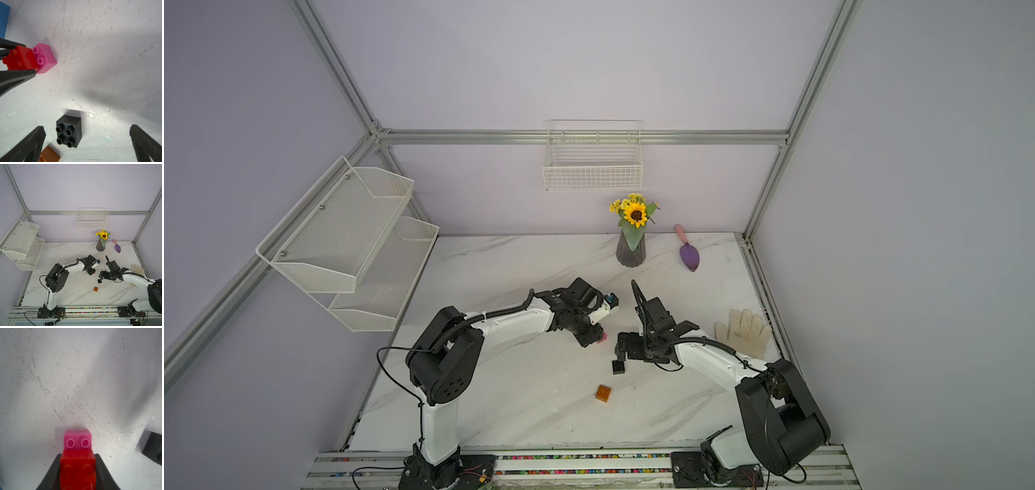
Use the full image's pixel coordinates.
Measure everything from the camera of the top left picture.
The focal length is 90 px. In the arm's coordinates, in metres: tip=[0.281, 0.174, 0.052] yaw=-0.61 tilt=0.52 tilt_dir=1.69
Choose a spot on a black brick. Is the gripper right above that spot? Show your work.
Black brick: at (69, 132)
Where the gripper would land: (96, 113)
Gap right in the image: about -0.033 m
Gap up in the image: about -0.022 m
Image right, in the arm's axes = (cos(yaw), sin(yaw)) = (cos(-0.61), sin(-0.61)) = (0.820, -0.573)
Image up, in the arm's axes = (-sin(yaw), cos(yaw)) = (0.573, 0.820)
Move = gap right * image right + gap up * image up = -0.033 * (0.820, -0.573) + (-0.022) * (0.573, 0.820) = (-0.040, 0.001) m
Target = tip + move = (0.281, 0.174) + (-0.040, 0.001) = (0.241, 0.175) m
Length of the move = sqrt((-0.040)^2 + 0.001^2) = 0.040 m
Lined up (within 0.02 m)? 0.040 >= 0.02, so no
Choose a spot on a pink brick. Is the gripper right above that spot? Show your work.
Pink brick: at (45, 58)
Where the gripper would land: (96, 113)
Gap right in the image: about -0.067 m
Gap up in the image: about 0.071 m
Image right, in the arm's axes = (cos(yaw), sin(yaw)) = (cos(-0.61), sin(-0.61)) = (0.820, -0.573)
Image up, in the arm's axes = (-sin(yaw), cos(yaw)) = (0.573, 0.820)
Move = gap right * image right + gap up * image up = -0.067 * (0.820, -0.573) + 0.071 * (0.573, 0.820) = (-0.014, 0.097) m
Target = tip + move = (0.281, 0.174) + (-0.014, 0.097) = (0.267, 0.271) m
Length of the move = sqrt((-0.014)^2 + 0.097^2) = 0.098 m
Lined up (within 0.02 m)? 0.098 >= 0.02, so no
